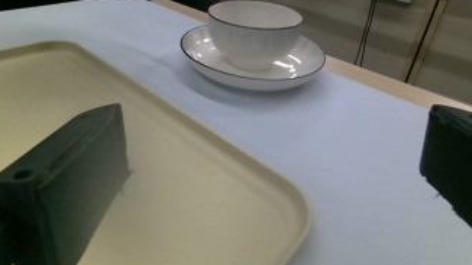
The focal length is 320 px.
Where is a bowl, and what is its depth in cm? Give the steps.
Pixel: (254, 44)
Opposite edges: (210, 35), (300, 35)
Size in the image = 300 − 210 = 90 px
Real size ≈ 10.1 cm
Distance = focal length × real size / size in the image = 320 × 10.1 / 90 = 35.9 cm
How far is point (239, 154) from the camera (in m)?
0.248
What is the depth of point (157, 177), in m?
0.230
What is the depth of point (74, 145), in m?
0.067
